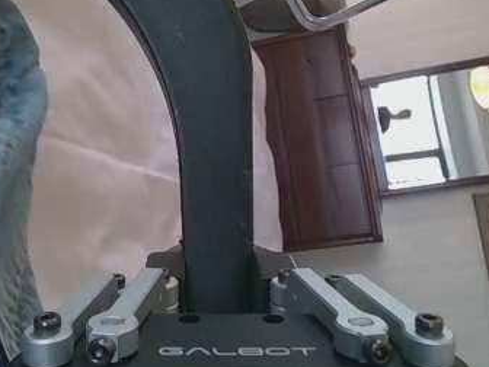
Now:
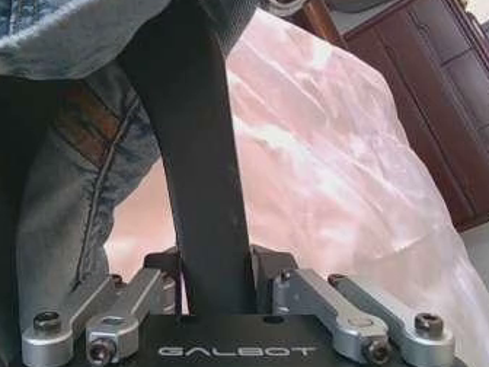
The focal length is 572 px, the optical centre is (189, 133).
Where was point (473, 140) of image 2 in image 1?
[319, 175]
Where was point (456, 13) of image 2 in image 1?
[343, 61]
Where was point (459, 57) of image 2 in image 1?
[332, 98]
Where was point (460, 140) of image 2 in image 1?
[309, 171]
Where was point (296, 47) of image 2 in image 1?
out of view
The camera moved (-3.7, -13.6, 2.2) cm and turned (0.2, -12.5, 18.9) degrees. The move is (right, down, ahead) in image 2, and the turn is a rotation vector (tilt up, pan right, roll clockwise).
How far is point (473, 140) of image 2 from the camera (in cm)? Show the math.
In image 1: (319, 175)
Lens distortion: small
Without the rotation = (319, 175) rotated by (-0.2, 12.5, -18.9) degrees = (465, 111)
Shift in y = 111 − 140 = -29 px
Pixels from centre = 111 − 133 = -22 px
Depth = (focal length × move down − pixels from centre × move ahead) / shift = (572 × (-13.6) − (-22) × 2.2) / (-29) = (-7779.2 − (-48.4)) / (-29) = -7730.8 / (-29) = 266.6 cm
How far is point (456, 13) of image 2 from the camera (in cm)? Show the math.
In image 1: (343, 61)
Lens distortion: small
Without the rotation = (343, 61) rotated by (-0.2, 12.5, -18.9) degrees = (450, -14)
Shift in y = -14 − 13 = -27 px
Pixels from centre = -14 − 133 = -147 px
Depth = (focal length × move down − pixels from centre × move ahead) / shift = (572 × (-13.6) − (-147) × 2.2) / (-27) = (-7779.2 − (-323.4)) / (-27) = -7455.8 / (-27) = 276.1 cm
